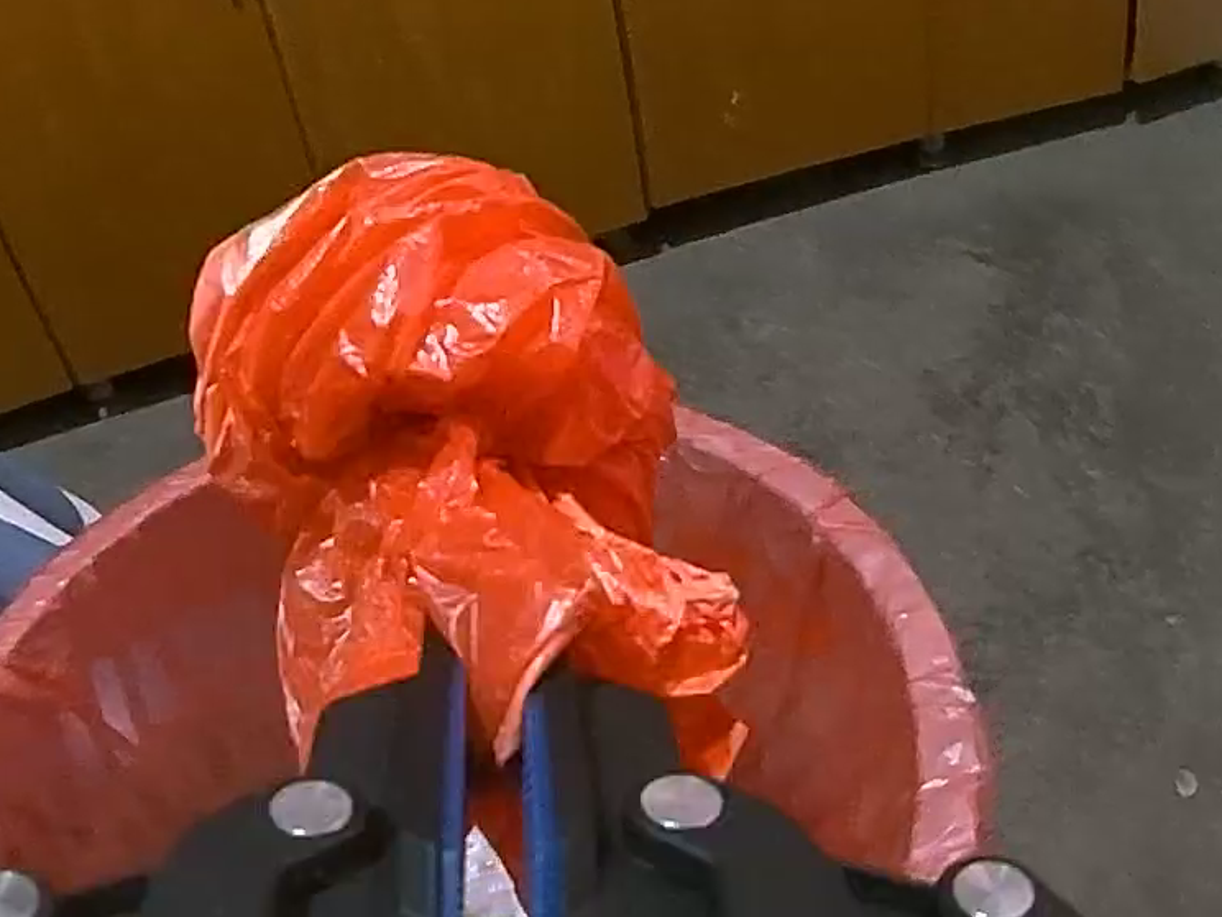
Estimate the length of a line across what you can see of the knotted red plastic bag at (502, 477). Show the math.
Real size ≈ 5.5 cm
Endpoints: (288, 545), (674, 423)
Size in pixels = √((674 - 288)² + (545 - 423)²) = 405 px
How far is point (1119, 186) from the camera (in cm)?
118.9
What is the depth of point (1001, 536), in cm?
81.8
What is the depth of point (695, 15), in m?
1.10
